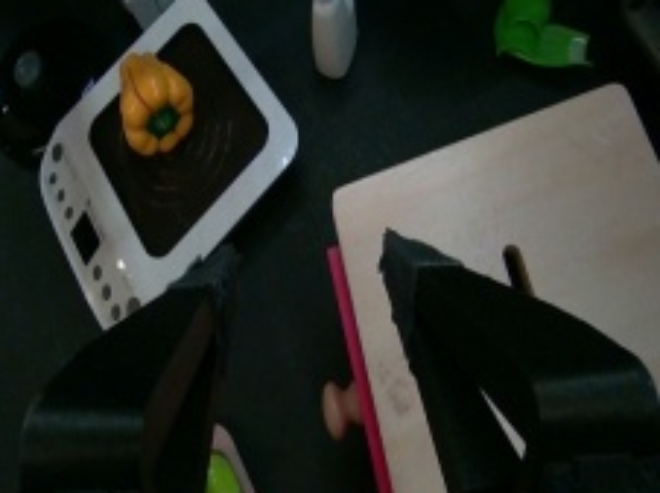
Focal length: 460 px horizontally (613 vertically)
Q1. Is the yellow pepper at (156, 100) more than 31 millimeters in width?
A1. yes

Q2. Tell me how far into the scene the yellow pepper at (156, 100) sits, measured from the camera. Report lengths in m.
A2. Somewhere near 0.312 meters.

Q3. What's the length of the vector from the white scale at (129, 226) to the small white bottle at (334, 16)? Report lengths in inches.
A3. roughly 7.4 inches

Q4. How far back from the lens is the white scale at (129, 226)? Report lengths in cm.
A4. Depth: 34.0 centimeters.

